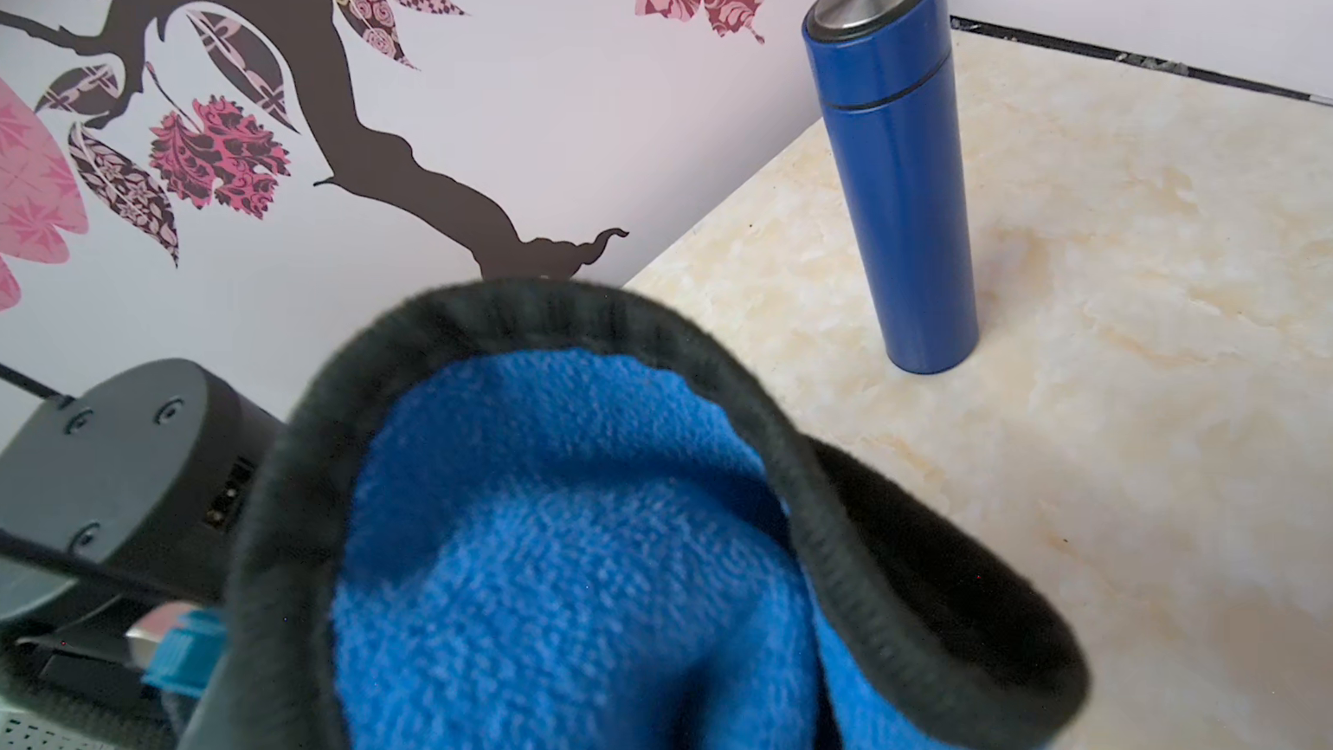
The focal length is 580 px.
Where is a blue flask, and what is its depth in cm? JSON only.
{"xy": [877, 27], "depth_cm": 24.9}
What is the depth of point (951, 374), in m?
0.443
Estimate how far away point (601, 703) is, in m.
0.069
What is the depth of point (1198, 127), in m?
0.454
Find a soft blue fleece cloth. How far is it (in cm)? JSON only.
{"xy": [577, 618], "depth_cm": 7.0}
